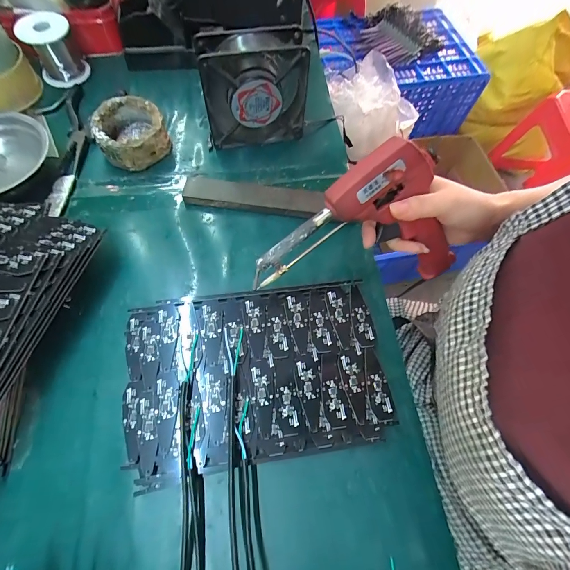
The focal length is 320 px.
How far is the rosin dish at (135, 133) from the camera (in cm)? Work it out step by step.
Opposite edges: (90, 133), (168, 133)
Real size ≈ 9.8 cm
Size in pixels = 168 − 90 = 78 px
Distance = focal length × real size / size in pixels = 320 × 9.8 / 78 = 40.2 cm
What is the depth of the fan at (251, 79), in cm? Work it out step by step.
Opposite edges: (251, 29), (251, 143)
Real size ≈ 14.1 cm
Size in pixels = 143 − 29 = 114 px
Distance = focal length × real size / size in pixels = 320 × 14.1 / 114 = 39.6 cm
